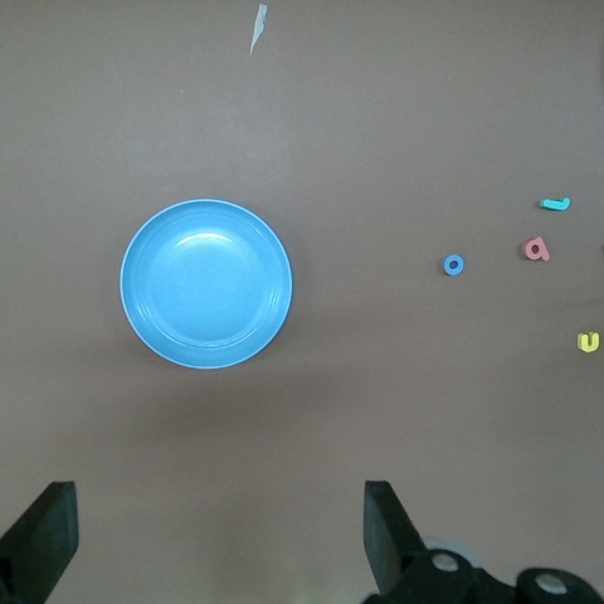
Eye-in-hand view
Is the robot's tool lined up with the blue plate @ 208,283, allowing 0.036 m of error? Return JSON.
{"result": false}
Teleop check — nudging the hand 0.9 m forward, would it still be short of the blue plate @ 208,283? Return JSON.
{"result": false}
